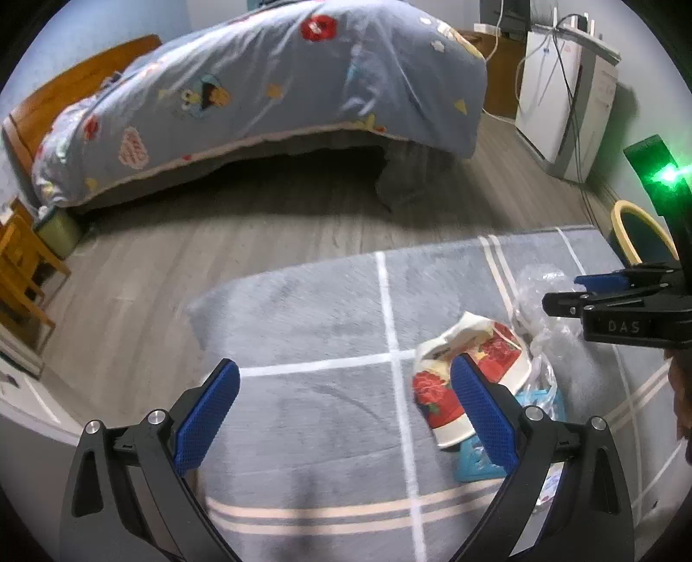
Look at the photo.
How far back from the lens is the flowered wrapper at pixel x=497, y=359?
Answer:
16.9 cm
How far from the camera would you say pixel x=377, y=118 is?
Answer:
44.7 cm
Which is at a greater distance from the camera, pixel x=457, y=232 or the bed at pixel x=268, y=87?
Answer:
pixel x=457, y=232
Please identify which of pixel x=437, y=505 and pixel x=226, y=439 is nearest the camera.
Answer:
pixel x=437, y=505
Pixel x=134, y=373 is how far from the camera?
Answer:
43.4 cm
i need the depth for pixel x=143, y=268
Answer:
61.7 cm
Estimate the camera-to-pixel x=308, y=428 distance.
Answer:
17.5 cm
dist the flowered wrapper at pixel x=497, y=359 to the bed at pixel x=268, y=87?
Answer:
62.6 cm
